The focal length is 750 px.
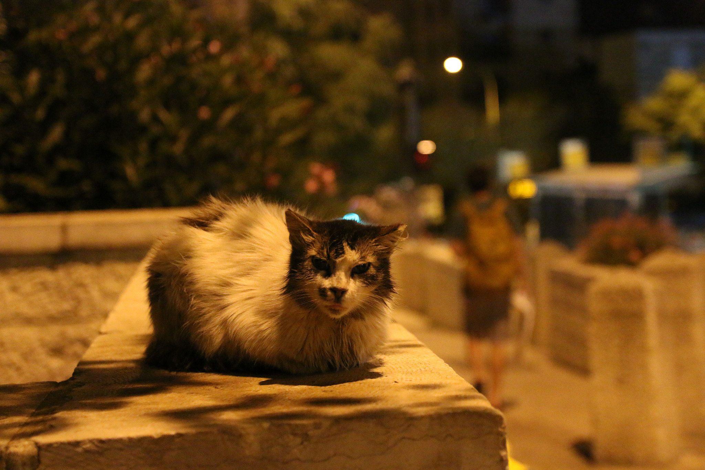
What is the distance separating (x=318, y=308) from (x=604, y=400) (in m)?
5.52

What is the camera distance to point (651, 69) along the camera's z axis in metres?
22.8

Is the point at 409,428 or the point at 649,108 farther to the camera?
the point at 649,108

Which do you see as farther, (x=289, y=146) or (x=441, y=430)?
(x=289, y=146)

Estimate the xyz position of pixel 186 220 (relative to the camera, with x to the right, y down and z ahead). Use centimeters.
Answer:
(-73, -6, 330)

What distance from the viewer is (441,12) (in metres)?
43.9

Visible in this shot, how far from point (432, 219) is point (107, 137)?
31.7 metres

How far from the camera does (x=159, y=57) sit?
21.9 feet

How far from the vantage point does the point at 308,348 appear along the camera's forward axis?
9.09 ft

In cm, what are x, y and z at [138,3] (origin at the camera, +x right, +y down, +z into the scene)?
(-197, -213, 689)

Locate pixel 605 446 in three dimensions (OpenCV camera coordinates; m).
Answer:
(2.47, 2.06, 7.32)

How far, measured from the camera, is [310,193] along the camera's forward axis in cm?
828

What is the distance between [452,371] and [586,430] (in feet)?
19.4

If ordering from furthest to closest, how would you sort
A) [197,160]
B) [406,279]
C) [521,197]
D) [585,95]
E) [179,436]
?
[585,95]
[521,197]
[406,279]
[197,160]
[179,436]

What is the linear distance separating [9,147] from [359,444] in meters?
4.76

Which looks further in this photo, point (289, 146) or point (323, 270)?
point (289, 146)

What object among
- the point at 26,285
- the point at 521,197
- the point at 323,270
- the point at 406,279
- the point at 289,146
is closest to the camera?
the point at 323,270

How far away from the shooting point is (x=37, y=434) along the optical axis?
218cm

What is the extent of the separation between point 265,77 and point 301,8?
875cm

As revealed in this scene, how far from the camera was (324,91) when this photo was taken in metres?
16.2

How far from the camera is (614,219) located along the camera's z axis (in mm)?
12062

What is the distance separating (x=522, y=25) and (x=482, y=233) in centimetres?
3751

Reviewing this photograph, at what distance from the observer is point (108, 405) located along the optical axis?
2.45 m
